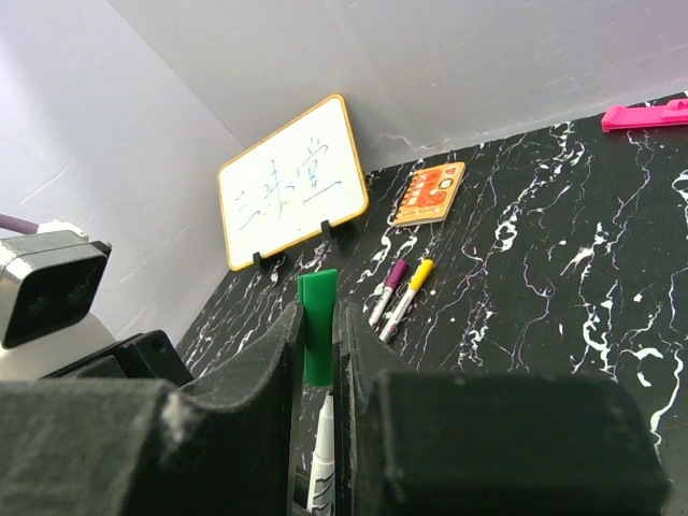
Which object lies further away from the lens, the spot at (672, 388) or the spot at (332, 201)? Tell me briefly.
The spot at (332, 201) is more distant.

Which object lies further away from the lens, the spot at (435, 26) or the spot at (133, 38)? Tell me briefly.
The spot at (133, 38) is more distant.

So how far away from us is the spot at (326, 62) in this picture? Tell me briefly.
Looks like 640 mm.

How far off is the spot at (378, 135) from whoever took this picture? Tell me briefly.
702 mm, roughly.

